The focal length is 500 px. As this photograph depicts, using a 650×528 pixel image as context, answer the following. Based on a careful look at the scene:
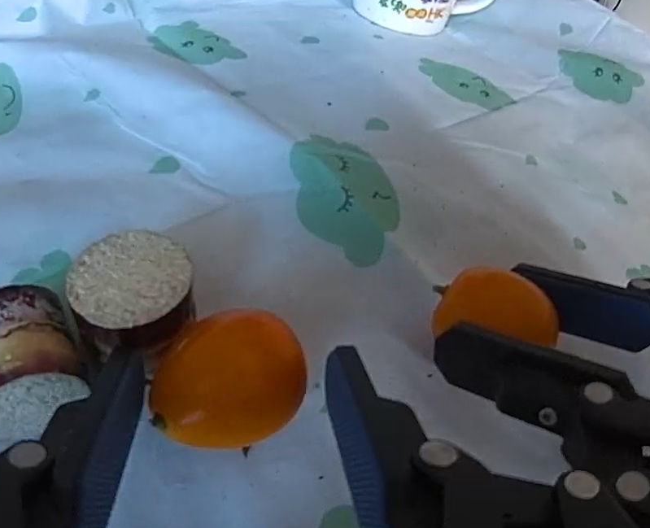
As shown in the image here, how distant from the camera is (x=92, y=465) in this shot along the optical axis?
0.075 meters

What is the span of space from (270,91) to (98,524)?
215mm

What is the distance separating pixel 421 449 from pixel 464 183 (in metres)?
0.161

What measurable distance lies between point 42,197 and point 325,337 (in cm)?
12.0

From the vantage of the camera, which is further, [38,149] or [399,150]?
[399,150]

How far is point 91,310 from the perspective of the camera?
0.114m

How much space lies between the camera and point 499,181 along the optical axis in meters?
0.229

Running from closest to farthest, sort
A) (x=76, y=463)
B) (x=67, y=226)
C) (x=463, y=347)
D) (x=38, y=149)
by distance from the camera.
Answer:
1. (x=76, y=463)
2. (x=463, y=347)
3. (x=67, y=226)
4. (x=38, y=149)

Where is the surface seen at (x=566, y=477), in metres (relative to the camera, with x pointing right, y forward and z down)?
(0.044, 0.075, 0.037)

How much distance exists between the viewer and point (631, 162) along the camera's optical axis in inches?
10.63

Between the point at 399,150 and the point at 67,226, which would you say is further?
the point at 399,150

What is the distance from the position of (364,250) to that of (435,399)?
0.060 meters

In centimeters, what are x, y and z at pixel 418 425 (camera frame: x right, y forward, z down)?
(1.9, 9.2, 3.1)

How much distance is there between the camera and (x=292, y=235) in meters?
0.181

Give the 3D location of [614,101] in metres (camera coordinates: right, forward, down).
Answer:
(0.207, 0.292, -0.106)

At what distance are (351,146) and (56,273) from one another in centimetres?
13.4

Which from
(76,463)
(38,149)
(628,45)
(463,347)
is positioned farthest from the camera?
(628,45)

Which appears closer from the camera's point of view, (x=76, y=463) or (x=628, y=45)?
(x=76, y=463)

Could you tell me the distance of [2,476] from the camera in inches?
2.51

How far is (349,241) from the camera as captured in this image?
181 mm

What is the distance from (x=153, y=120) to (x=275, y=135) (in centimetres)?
5.8

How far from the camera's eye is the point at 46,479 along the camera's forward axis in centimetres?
6.8

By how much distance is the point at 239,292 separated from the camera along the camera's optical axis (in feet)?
0.527
